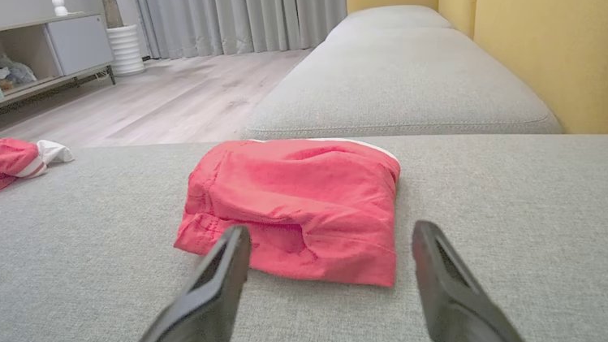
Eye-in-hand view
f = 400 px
Q: In terms of depth, which comes first from the camera: the point at (570,39) or the point at (230,22)? Format: JSON
A: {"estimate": "point at (570,39)"}
Q: Tell me whether the point at (533,282) is closer to the camera than the point at (239,55). Format: JSON
A: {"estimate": true}
Q: Need depth of the point at (304,158) from the camera. Use cm. Format: JSON
A: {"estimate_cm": 30.6}
